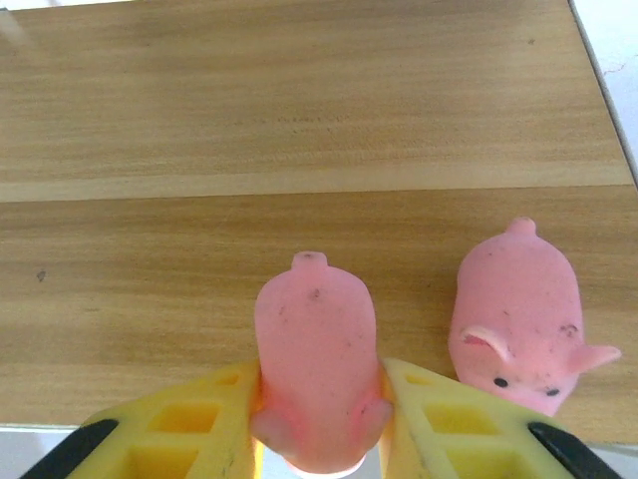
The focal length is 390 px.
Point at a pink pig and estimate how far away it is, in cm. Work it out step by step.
Location: (315, 339)
Edge pixels: (259, 361), (379, 364)
Size in pixels = sqrt((379 - 259)**2 + (364 - 361)**2) = 120 px
Real size ~ 2.6 cm
Depth = focal length * real size / size in pixels = 390 * 2.6 / 120 = 8.4 cm
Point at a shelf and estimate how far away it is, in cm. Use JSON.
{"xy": [199, 150], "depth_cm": 15.4}
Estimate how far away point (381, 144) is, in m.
0.146
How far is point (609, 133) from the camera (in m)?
0.137
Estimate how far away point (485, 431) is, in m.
0.066
